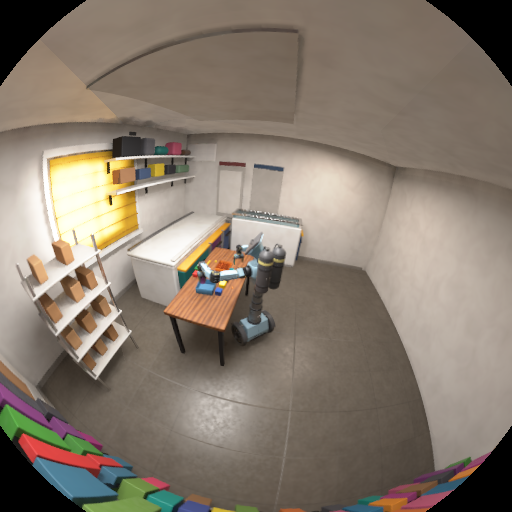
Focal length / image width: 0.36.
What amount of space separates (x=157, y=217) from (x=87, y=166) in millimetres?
2140

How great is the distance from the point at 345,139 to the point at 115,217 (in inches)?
161.96

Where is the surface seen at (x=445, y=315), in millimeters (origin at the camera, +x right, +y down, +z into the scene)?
(2735, 859, 1555)

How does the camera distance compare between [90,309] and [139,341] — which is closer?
[90,309]

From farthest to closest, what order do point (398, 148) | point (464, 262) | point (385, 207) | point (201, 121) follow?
point (385, 207) > point (201, 121) > point (398, 148) > point (464, 262)

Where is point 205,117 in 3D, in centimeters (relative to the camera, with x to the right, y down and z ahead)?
(-75.4, -206.7, 214.9)

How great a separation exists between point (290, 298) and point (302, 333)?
0.850 metres

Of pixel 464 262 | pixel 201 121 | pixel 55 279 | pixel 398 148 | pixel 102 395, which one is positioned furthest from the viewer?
pixel 201 121

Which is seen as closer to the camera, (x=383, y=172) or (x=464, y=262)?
(x=464, y=262)

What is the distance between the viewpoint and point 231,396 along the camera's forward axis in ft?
5.542

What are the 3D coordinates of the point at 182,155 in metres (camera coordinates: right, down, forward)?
(-1.622, -2.218, 3.447)

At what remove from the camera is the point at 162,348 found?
2.103 meters

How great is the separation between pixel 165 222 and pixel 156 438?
4.169m

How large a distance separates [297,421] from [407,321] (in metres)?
2.594

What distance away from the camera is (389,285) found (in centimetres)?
332.6

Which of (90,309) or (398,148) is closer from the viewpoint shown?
(90,309)

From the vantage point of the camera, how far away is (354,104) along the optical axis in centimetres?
108.3

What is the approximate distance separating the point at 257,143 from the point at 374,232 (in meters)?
3.686

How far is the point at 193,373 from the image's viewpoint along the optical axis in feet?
6.171

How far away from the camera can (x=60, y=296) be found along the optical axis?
1.103 meters

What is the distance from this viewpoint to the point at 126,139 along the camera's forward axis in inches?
70.24

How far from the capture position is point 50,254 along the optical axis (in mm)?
1283

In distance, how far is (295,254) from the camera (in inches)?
167.68
